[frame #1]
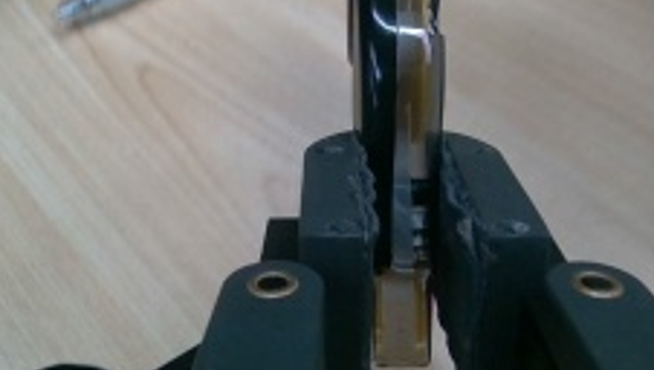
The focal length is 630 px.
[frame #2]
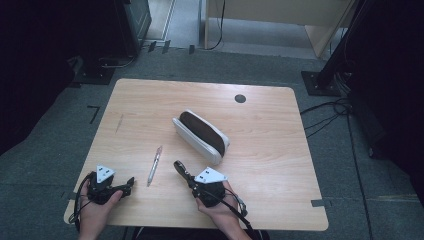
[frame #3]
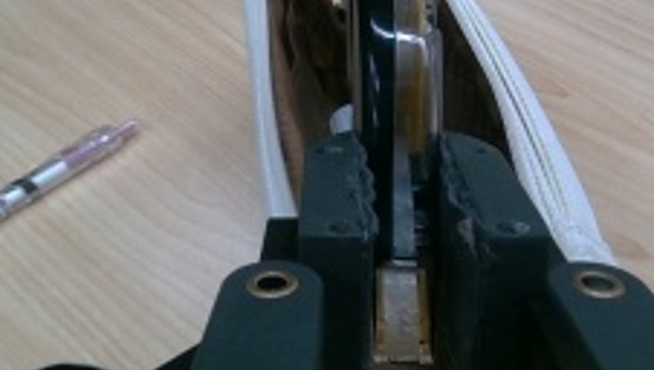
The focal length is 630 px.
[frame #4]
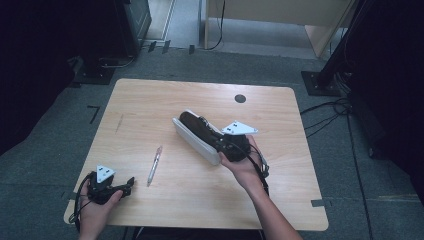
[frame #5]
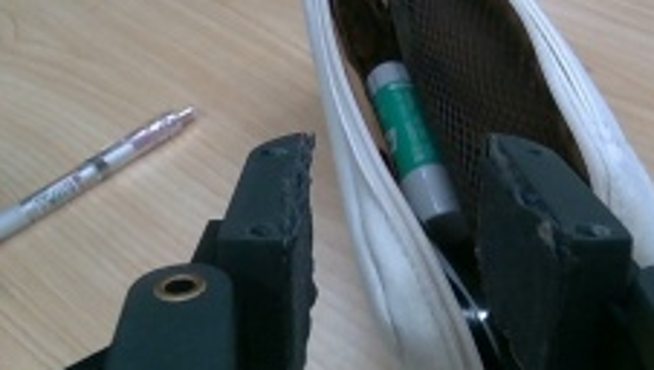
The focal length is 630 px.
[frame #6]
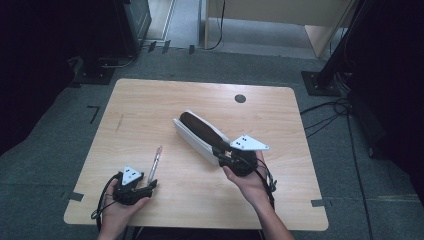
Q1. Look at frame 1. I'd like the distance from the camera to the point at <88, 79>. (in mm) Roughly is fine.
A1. 192

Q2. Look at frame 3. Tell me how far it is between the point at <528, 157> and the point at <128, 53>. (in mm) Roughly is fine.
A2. 266

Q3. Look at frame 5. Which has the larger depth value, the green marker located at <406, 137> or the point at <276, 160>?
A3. green marker located at <406, 137>

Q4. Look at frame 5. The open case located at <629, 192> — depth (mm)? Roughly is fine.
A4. 146

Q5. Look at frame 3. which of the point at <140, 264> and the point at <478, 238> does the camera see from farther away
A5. point at <140, 264>

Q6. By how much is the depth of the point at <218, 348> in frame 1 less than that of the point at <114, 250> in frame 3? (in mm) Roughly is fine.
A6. 209

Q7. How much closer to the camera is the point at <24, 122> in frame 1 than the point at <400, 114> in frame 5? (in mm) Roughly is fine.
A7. 93

